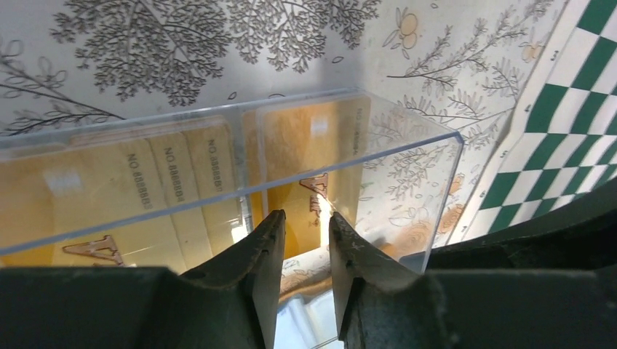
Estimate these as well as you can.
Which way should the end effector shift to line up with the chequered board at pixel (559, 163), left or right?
right
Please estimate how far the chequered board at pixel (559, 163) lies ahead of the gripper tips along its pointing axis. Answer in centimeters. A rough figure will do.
12
